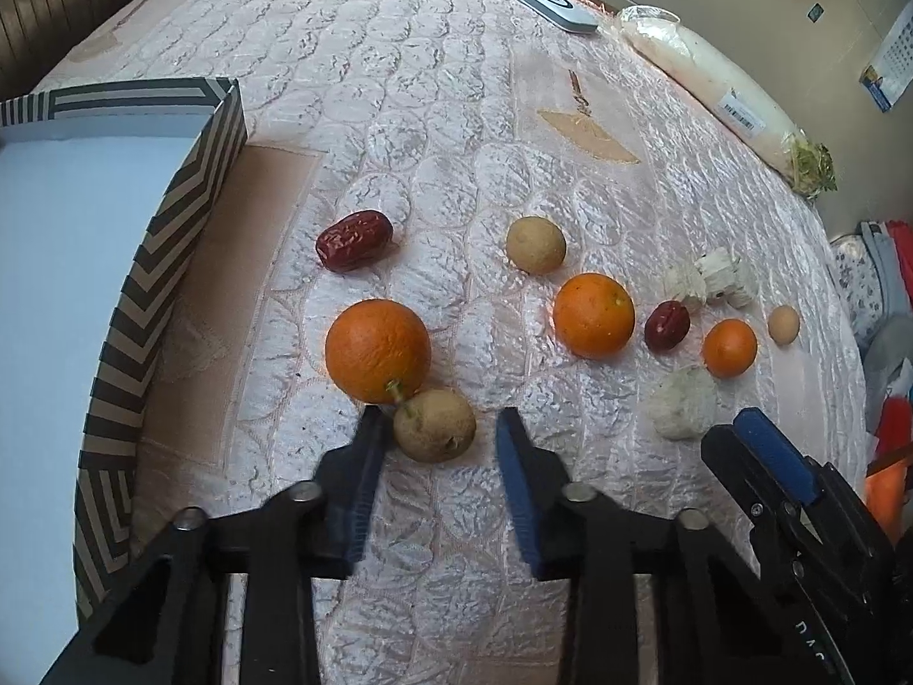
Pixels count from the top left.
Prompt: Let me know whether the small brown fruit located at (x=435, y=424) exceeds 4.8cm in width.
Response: No

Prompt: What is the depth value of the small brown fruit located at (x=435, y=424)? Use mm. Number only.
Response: 113

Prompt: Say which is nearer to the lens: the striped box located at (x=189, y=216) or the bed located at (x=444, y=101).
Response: striped box

